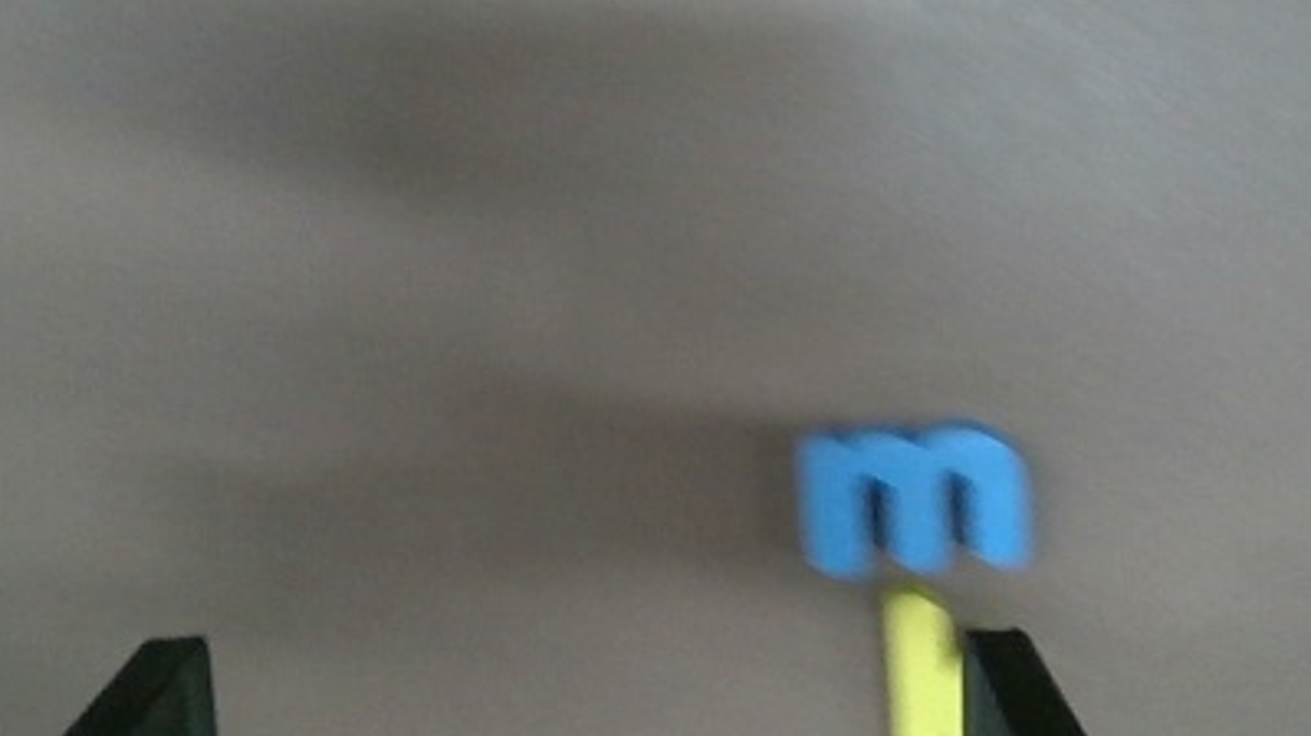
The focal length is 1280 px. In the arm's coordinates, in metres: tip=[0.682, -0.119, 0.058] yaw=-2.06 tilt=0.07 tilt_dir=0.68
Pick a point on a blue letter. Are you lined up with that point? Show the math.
Blue letter: pixel (911, 501)
Where the gripper would land: (630, 499)
Error right in the image: about 0.049 m
Error up in the image: about 0.002 m
Image right, in the arm's axes = (cos(yaw), sin(yaw)) = (cos(-2.06), sin(-2.06)) = (-0.470, -0.883)
Image up, in the arm's axes = (-sin(yaw), cos(yaw)) = (0.883, -0.470)
Move = error right * image right + error up * image up = 0.049 * (-0.470, -0.883) + 0.002 * (0.883, -0.470) = (-0.021, -0.044) m
New position = tip + move = (0.682, -0.119) + (-0.021, -0.044) = (0.661, -0.163) m
Length of the move = sqrt((-0.021)^2 + (-0.044)^2) = 0.049 m
Lined up (within 0.02 m)? 0.049 >= 0.02, so no
